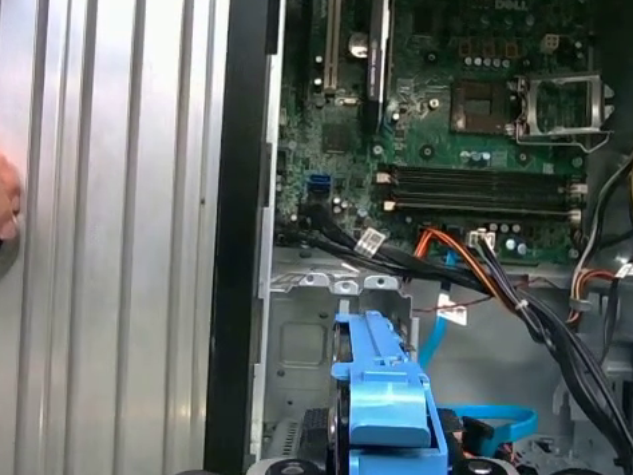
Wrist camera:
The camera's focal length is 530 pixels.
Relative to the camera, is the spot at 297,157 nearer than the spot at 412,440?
no
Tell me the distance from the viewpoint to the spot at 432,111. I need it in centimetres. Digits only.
40.8
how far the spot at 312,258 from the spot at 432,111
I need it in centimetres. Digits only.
14.8
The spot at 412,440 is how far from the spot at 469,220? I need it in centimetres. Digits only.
30.5
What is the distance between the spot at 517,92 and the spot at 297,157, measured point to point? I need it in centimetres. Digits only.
17.8
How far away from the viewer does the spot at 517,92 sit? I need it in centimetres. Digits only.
40.3
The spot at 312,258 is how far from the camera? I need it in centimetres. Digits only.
38.7
